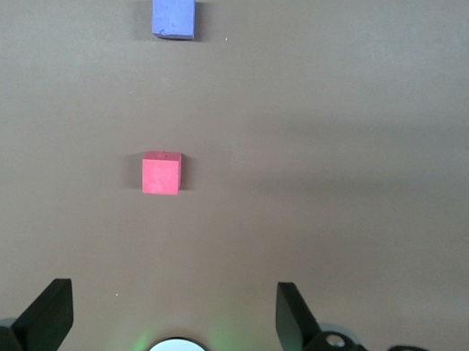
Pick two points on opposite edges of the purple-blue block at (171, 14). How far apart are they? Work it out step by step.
Real size ≈ 6.1 cm
Edge pixels: (153, 14), (194, 16)
Size in pixels = √((194 − 153)² + (16 − 14)²) = 41 px
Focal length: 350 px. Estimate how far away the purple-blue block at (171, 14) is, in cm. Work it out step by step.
Depth = focal length × real size / size in pixels = 350 × 6.1 / 41 = 52.1 cm
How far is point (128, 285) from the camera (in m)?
0.699
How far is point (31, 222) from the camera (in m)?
0.667
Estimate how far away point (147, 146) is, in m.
0.622
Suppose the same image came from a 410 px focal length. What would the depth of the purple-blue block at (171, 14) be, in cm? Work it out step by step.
Depth = focal length × real size / size in pixels = 410 × 6.1 / 41 = 61.0 cm
